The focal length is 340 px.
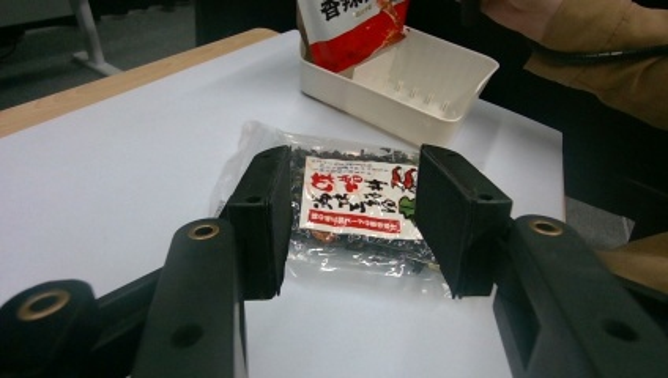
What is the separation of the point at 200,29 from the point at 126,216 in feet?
4.74

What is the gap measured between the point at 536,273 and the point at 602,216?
1.88 m

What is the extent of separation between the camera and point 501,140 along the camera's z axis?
484 millimetres

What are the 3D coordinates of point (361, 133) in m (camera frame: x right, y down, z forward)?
(0.035, -0.071, 0.432)

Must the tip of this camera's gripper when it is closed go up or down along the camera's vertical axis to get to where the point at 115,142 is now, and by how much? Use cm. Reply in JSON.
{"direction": "up", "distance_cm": 4.2}

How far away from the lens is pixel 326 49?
415 millimetres

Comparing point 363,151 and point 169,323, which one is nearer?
point 169,323

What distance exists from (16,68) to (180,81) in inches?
66.56

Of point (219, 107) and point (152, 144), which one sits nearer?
point (152, 144)

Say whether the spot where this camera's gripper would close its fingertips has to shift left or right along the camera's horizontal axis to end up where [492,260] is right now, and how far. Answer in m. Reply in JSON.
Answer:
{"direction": "right", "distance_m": 0.034}

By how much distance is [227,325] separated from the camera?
0.171ft

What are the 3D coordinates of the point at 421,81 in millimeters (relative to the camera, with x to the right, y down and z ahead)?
(128, -159, 500)

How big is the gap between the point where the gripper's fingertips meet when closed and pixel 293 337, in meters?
0.16

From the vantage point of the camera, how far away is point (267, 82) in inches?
19.07

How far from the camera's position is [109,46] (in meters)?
1.83

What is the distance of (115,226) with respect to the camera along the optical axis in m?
0.27

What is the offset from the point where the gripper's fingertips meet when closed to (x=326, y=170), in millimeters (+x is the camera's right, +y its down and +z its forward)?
(-11, -13, 227)

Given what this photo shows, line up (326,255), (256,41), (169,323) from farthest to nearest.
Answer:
(256,41), (326,255), (169,323)

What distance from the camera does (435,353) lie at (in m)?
0.24

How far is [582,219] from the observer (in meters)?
1.49

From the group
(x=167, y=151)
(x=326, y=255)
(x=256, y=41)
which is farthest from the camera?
(x=256, y=41)

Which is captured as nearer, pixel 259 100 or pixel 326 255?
pixel 326 255

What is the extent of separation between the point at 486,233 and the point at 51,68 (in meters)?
2.10

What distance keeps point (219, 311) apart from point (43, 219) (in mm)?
288

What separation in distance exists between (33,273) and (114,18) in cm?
246.9

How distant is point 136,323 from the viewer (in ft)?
0.21

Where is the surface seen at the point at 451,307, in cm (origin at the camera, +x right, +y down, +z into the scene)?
(9.2, 9.3, 26.8)
